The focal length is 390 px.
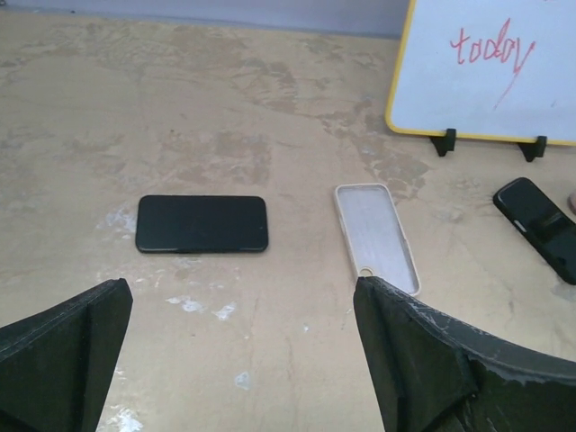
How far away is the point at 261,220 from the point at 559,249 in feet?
1.276

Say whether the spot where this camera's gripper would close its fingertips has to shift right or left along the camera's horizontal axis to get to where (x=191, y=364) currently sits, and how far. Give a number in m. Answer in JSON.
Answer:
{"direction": "left", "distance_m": 0.077}

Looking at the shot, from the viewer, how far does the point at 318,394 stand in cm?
38.3

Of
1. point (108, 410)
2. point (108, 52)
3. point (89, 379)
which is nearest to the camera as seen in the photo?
point (89, 379)

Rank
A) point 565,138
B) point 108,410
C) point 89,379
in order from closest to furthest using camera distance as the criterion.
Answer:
point 89,379 → point 108,410 → point 565,138

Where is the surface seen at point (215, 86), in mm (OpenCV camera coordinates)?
(-102, -182, 540)

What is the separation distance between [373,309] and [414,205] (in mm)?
410

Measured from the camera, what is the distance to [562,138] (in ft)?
1.938

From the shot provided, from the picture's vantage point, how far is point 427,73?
51.4 centimetres

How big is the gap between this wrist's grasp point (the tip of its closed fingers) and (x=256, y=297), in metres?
0.274

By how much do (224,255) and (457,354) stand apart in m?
0.365

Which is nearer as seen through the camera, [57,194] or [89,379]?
[89,379]

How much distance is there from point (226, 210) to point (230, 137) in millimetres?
114

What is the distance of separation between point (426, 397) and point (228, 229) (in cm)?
35.8

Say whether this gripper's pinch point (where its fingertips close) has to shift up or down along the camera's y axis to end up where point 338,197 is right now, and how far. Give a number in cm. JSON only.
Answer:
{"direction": "up", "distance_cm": 5.0}

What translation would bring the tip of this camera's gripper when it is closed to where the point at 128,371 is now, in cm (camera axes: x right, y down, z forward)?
(-13.4, 12.0, 20.6)

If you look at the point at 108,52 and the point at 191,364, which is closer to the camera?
the point at 191,364

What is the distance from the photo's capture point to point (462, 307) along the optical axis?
1.514 feet

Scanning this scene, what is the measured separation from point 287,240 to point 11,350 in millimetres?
382

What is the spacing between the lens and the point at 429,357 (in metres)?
0.090

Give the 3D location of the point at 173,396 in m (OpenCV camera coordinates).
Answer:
(-0.108, 0.169, 0.353)

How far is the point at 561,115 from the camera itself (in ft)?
1.885

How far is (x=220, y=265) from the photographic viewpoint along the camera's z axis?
0.422 meters

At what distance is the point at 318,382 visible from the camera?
38.7 cm

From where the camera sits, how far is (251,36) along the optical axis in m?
0.603

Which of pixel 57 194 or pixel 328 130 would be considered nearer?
pixel 57 194

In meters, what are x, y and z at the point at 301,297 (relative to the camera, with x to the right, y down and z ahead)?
(0.014, 0.089, 0.425)
